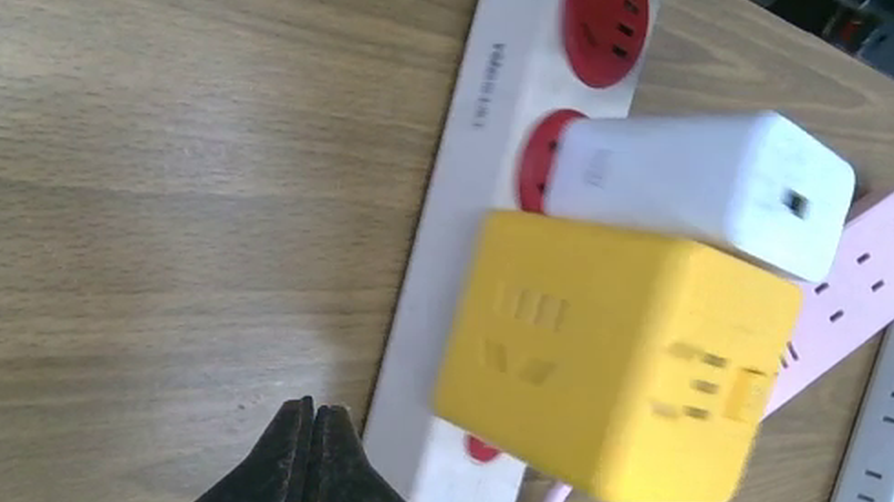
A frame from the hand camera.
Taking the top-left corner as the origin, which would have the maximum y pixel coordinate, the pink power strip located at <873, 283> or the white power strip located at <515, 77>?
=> the pink power strip
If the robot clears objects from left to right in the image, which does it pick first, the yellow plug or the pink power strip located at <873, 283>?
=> the yellow plug
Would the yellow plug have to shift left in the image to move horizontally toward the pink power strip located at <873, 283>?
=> no
